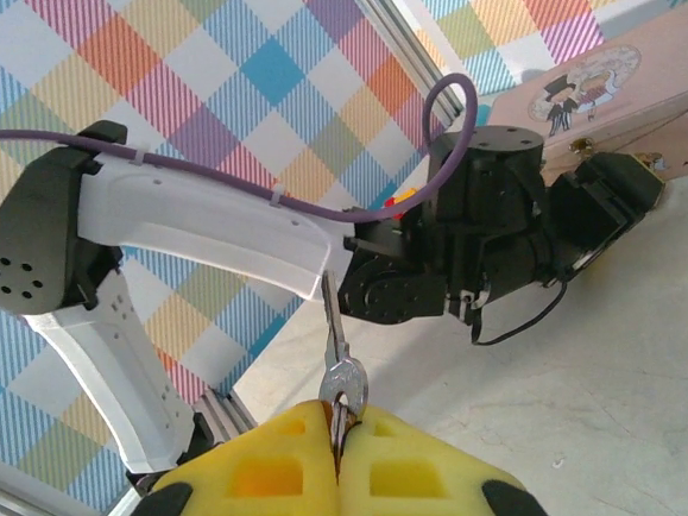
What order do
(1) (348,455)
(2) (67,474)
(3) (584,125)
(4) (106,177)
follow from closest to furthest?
(1) (348,455)
(4) (106,177)
(3) (584,125)
(2) (67,474)

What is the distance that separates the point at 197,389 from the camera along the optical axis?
0.81 m

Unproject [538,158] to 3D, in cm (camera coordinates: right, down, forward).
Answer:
(12.2, -6.2, 29.6)

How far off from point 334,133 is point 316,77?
105 millimetres

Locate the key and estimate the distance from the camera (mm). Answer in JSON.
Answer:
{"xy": [335, 369], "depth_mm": 92}

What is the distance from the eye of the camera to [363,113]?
2.956 ft

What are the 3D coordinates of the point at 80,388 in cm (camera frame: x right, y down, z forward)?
(-41.7, 20.6, 71.9)

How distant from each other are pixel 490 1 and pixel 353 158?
13.52 inches

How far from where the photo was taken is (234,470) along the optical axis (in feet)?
0.23

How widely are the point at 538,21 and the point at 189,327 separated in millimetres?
740

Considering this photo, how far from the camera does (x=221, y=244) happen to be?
30.7cm

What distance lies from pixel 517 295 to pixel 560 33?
0.46 metres

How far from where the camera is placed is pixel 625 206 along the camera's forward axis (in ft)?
1.17

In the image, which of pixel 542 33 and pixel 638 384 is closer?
pixel 638 384

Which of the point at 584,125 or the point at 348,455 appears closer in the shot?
the point at 348,455

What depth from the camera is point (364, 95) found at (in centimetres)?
89.8

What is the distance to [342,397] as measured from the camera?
3.65 inches

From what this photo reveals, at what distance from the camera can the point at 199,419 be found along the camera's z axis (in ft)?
1.58
